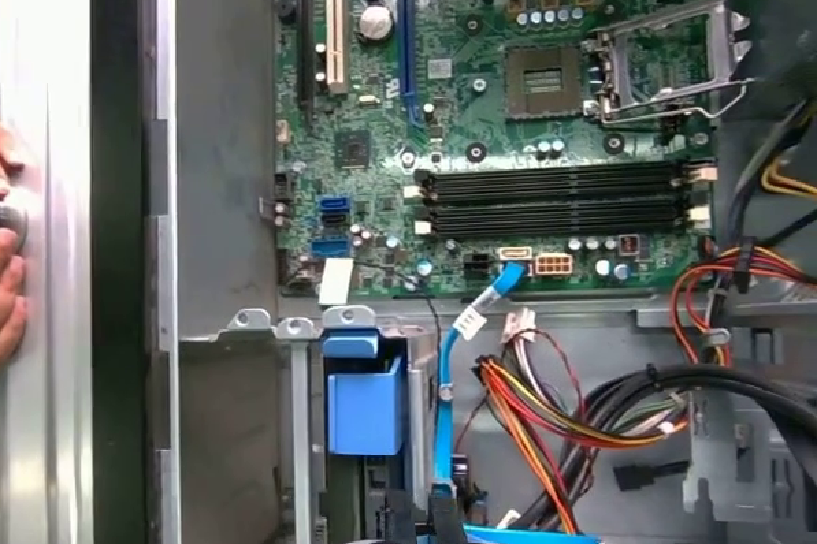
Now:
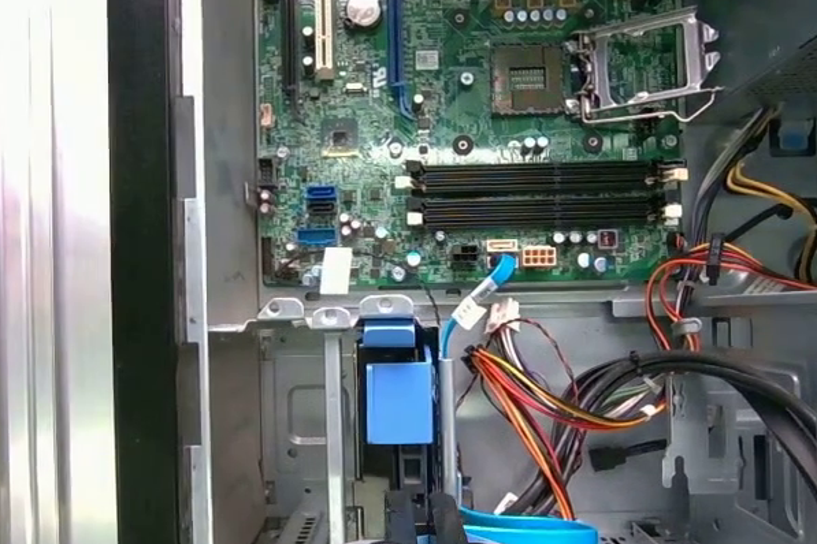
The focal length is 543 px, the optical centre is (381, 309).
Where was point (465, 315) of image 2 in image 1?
[468, 325]
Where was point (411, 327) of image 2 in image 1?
[373, 338]
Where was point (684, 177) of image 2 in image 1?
[713, 177]
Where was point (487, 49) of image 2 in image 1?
[501, 54]
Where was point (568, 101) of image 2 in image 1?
[586, 102]
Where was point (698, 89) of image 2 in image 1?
[727, 82]
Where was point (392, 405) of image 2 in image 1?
[354, 415]
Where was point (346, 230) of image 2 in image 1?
[358, 240]
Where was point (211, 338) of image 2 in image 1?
[184, 347]
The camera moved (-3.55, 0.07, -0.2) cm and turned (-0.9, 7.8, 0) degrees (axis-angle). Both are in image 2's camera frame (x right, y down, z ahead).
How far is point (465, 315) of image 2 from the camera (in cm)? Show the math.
In image 1: (468, 325)
Lens distortion: small
Corrected for the turn = (468, 325) rotated by (0.9, -7.8, 0) degrees = (393, 316)
Parallax in x = 393 - 465 = -72 px
Pixels from centre = 393 - 381 = 12 px
Depth = (focal length * move right - pixels from centre * move ahead) / parallax = (543 * (-3.55) - 12 * (-0.2)) / (-72) = (-1927.65 - (-2.4)) / (-72) = -1925.25 / (-72) = 26.7 cm
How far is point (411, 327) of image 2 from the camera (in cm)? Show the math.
In image 1: (373, 338)
Lens distortion: small
Corrected for the turn = (373, 338) rotated by (0.9, -7.8, 0) degrees = (298, 330)
Parallax in x = 298 - 411 = -113 px
Pixels from centre = 298 - 381 = -83 px
Depth = (focal length * move right - pixels from centre * move ahead) / parallax = (543 * (-3.55) - (-83) * (-0.2)) / (-113) = (-1927.65 - 16.6) / (-113) = -1944.25 / (-113) = 17.2 cm
